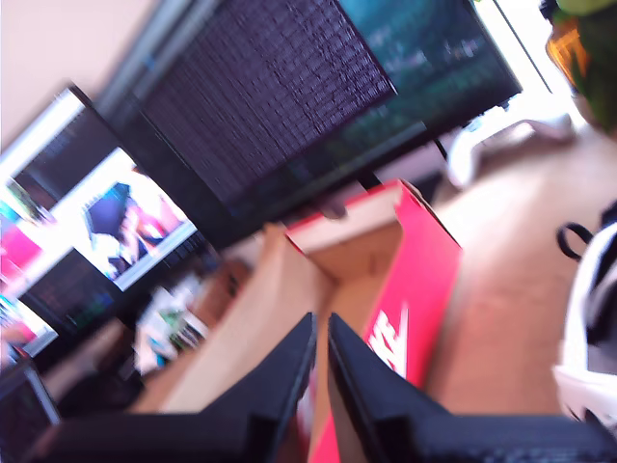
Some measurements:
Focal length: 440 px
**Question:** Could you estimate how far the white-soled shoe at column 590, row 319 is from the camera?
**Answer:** Its depth is about 24.6 cm.

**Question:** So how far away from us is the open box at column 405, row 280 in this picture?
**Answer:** The open box at column 405, row 280 sits about 39.0 cm away.

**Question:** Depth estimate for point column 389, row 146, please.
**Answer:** Estimated at 51.1 cm.

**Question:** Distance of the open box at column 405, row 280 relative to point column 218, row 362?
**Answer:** 25.4 cm

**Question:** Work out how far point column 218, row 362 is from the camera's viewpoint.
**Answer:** Roughly 51.4 cm.

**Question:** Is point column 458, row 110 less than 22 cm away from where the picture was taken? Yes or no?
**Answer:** no

